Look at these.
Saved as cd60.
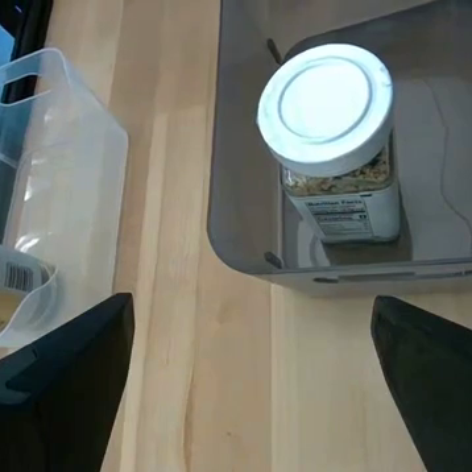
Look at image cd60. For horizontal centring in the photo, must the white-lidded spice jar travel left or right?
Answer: left
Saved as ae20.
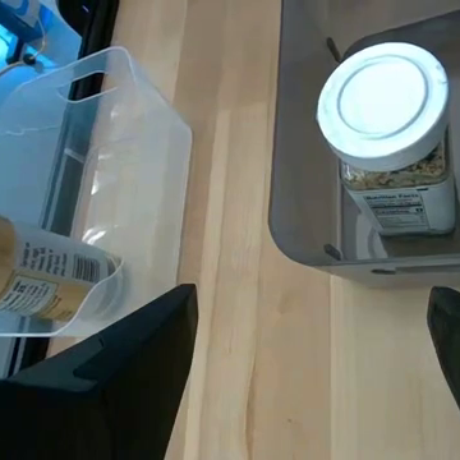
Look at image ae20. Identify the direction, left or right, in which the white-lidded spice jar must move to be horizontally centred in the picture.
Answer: left
